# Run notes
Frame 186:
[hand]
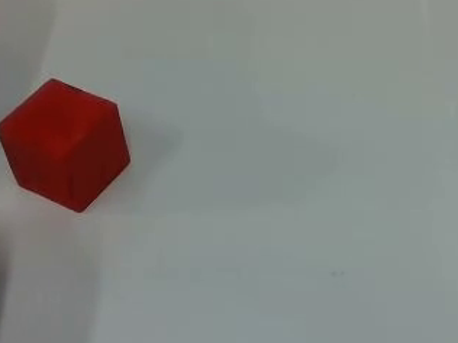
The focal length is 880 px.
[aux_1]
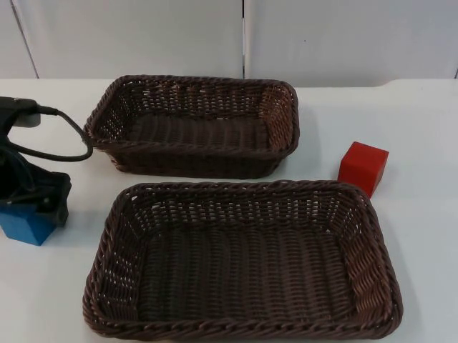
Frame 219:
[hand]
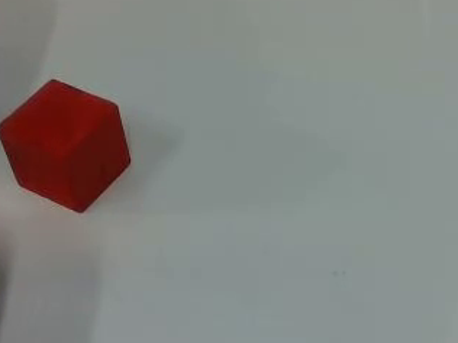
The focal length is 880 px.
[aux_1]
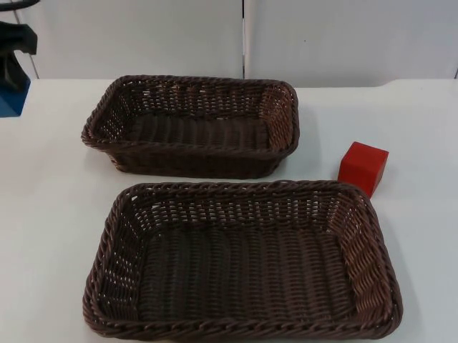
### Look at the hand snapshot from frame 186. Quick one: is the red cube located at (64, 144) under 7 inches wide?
Yep

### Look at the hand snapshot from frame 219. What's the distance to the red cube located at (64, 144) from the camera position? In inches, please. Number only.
19.5

